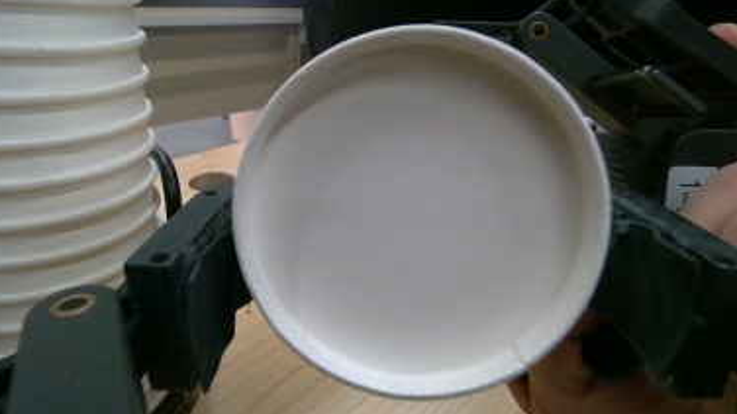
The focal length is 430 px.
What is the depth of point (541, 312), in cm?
7.8
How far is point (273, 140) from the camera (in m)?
0.08
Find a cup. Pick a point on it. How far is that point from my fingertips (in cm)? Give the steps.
Where the fingertips would meet: at (408, 222), depth ≈ 11.2 cm
Cup: at (420, 212), depth ≈ 8.3 cm
Ahead = object depth - fingertip depth = 8.3 - 11.2 = -2.9 cm
Right of the fingertips ≈ -0.1 cm
Down from the fingertips ≈ -0.4 cm
Total distance = √(ahead² + right² + down²) = √((-2.9)² + (-0.1)² + (-0.4)²) = 2.9 cm
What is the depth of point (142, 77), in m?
0.16
